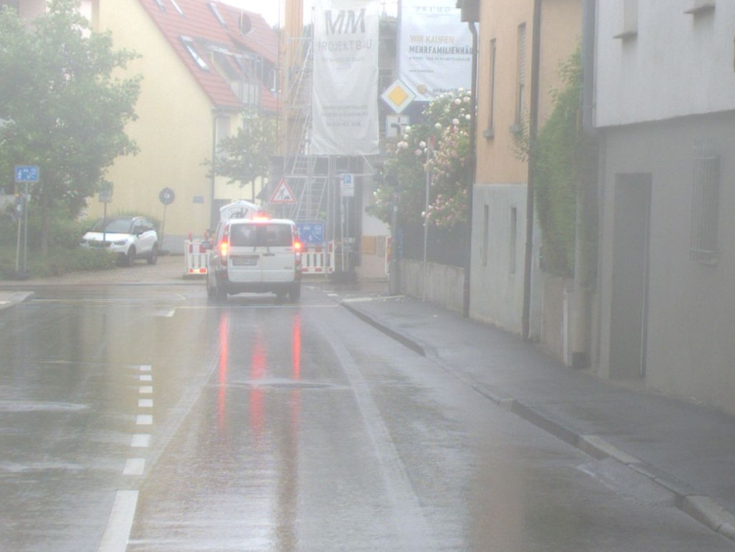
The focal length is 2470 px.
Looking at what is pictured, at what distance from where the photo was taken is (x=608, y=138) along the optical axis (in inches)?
1024

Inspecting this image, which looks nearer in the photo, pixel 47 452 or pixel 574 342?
pixel 574 342

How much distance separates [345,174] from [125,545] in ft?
196

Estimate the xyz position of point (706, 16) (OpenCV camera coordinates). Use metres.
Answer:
(2.87, -2.18, 20.85)

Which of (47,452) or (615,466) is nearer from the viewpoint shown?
(615,466)

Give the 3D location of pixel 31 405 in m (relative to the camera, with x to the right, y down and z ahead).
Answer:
(-9.80, 3.75, 72.12)

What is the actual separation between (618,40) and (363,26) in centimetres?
4544

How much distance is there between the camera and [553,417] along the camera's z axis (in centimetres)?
1993

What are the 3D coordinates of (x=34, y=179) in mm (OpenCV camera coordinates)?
(-9677, -2807, 71943)

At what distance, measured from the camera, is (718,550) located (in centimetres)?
1190

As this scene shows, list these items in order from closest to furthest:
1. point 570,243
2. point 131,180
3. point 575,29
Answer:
point 570,243 → point 575,29 → point 131,180

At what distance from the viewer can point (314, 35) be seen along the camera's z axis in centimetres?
7880

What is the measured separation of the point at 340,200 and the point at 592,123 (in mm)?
44373

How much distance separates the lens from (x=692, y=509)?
13657 millimetres

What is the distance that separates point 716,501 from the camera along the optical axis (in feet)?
44.3

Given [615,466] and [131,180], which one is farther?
[131,180]

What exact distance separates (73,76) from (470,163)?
34438 millimetres

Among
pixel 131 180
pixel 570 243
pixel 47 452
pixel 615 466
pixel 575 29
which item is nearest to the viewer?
pixel 615 466

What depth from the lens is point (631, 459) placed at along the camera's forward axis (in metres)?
15.9

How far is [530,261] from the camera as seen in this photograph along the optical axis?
1357 inches

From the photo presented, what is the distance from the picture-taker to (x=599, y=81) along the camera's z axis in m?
26.4

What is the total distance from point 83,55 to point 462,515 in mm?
26642

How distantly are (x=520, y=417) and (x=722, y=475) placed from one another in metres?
5.68
